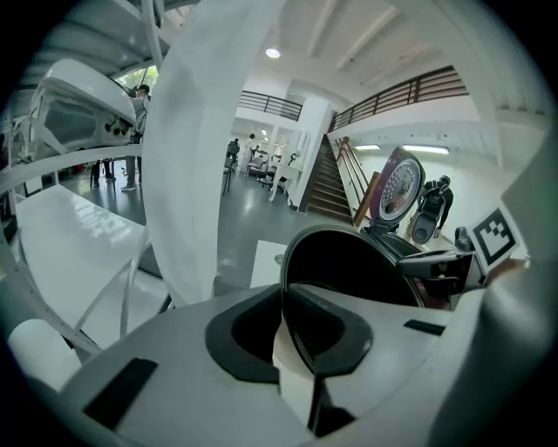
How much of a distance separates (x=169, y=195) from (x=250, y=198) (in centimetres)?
225.1

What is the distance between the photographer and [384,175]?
1.042ft

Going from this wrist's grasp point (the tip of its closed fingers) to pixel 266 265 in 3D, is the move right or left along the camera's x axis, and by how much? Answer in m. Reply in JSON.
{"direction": "left", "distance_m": 0.056}

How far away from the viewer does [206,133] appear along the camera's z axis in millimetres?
305

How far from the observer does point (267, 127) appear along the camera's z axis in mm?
4522

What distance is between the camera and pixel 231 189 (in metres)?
2.741

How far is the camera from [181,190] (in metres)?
0.328

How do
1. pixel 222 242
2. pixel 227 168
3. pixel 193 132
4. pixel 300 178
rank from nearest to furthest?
pixel 193 132, pixel 222 242, pixel 227 168, pixel 300 178

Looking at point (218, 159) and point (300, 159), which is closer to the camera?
point (218, 159)

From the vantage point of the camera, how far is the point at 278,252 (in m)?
0.457

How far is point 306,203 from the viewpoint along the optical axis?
2466 millimetres

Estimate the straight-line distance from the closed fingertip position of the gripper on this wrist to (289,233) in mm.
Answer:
1689

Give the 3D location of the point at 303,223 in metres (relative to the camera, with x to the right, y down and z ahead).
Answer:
(0.368, 0.018, 2.199)

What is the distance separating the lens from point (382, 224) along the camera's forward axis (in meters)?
0.415

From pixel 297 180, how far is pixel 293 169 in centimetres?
21.6

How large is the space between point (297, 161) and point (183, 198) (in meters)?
2.679

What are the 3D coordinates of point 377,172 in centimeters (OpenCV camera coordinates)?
(196.0, -102.5, 227.4)

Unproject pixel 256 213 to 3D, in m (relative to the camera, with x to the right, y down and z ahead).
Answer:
(-0.403, -0.137, 2.065)

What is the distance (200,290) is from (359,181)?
11.382ft

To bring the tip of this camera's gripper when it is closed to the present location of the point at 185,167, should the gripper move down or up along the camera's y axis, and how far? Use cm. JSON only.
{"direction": "up", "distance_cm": 20.6}

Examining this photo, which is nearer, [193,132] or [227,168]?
[193,132]

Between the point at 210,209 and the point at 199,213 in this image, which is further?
the point at 210,209

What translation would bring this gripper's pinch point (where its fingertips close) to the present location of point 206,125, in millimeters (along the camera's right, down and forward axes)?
(-220, -324, 178)

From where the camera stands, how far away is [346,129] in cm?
352.2

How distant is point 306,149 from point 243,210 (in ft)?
5.467

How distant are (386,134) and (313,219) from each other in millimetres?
2932

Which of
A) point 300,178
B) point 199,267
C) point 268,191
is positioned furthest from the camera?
point 268,191
